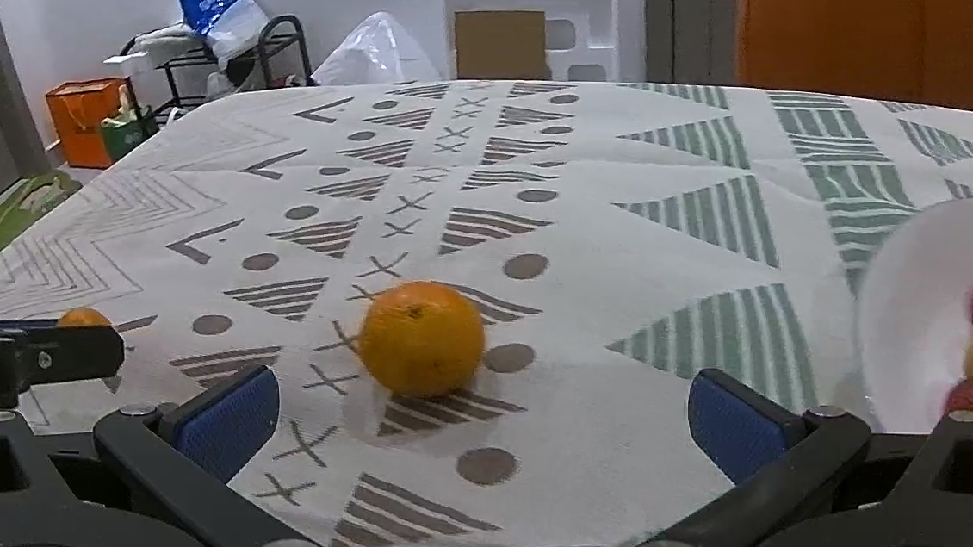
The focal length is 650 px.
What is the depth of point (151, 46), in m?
1.748
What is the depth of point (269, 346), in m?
0.236
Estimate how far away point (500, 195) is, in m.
0.304
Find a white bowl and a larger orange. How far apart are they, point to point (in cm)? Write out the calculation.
White bowl: pixel (927, 270), depth ~ 19.6 cm
Larger orange: pixel (424, 349), depth ~ 20.4 cm
Difference in the image plane ~ 18.5 cm
Depth difference = 20.4 - 19.6 = 0.8 cm
Straight-line distance = sqrt(difference in the image plane**2 + depth difference**2) = sqrt(18.5**2 + 0.8**2) = 18.5 cm
